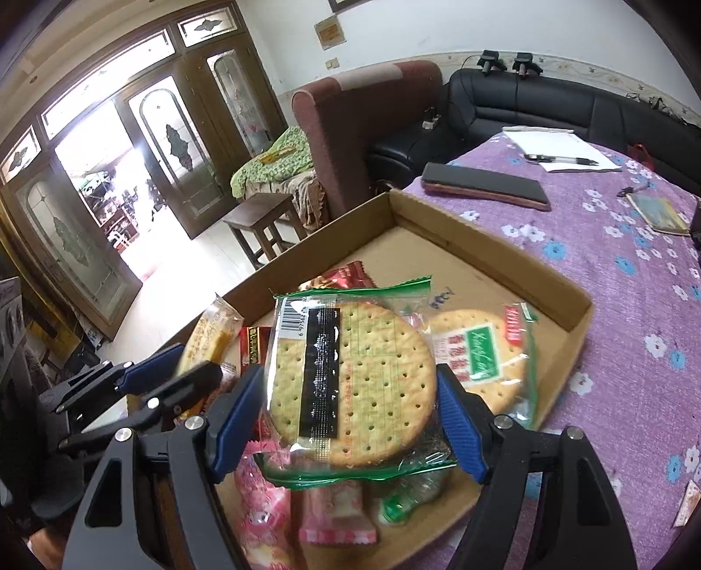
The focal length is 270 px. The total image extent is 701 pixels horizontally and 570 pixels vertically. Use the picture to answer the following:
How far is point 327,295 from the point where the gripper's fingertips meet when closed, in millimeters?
38

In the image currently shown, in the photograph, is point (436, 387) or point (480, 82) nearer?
point (436, 387)

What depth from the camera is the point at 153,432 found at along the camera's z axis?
84 millimetres

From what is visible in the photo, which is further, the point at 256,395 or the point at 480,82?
the point at 480,82

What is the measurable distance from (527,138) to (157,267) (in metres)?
3.127

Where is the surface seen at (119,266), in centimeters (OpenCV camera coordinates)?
(-231.9, -28.9, 198.5)

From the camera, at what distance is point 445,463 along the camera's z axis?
9.0cm

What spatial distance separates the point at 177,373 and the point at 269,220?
1.097 metres

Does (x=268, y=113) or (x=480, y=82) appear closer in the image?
(x=480, y=82)

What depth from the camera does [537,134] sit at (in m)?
0.353

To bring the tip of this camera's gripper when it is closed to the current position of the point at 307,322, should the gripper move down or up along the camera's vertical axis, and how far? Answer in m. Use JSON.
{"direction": "up", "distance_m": 0.024}

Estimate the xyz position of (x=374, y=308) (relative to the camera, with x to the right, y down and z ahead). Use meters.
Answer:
(0.012, 0.006, 0.123)

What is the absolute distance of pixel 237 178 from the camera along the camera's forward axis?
6.660 ft

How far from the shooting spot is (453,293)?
0.192m

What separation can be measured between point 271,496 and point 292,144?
100.48 inches

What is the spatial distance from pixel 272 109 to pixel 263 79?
416 mm

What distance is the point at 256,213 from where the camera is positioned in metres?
1.163

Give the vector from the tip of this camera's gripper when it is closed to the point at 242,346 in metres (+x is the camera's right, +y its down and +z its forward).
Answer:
(-0.081, 0.002, 0.060)

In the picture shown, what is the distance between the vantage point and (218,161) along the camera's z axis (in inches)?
94.39

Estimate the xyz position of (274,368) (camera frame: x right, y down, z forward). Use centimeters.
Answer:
(-3.2, 3.2, 11.1)

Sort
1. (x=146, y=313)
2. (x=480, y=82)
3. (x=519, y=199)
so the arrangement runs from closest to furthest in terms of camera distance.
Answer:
(x=519, y=199) < (x=480, y=82) < (x=146, y=313)

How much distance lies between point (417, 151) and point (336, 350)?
1.191m

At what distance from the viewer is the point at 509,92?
2.763 feet

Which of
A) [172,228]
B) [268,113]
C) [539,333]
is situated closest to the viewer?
[539,333]

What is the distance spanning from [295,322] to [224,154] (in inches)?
120.01

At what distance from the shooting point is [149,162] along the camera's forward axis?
6.199 feet

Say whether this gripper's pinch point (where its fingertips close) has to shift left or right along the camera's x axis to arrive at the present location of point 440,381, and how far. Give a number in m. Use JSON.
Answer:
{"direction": "right", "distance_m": 0.036}
